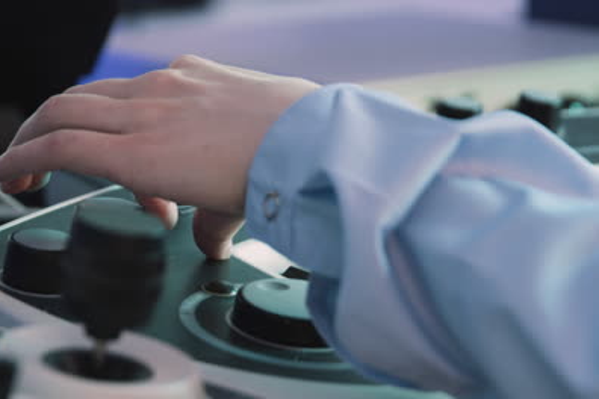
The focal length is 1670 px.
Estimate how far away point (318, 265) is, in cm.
81.4
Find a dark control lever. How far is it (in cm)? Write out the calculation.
Pixel: (112, 266)
Edge pixels: (99, 357), (118, 198)
Apparent size = √((118 − 99)² + (357 − 198)²) = 160 px
True size ≈ 6.5 cm
Depth = focal length × true size / apparent size = 1670 × 6.5 / 160 = 67.8 cm
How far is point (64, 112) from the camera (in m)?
0.889
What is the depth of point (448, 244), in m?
0.777
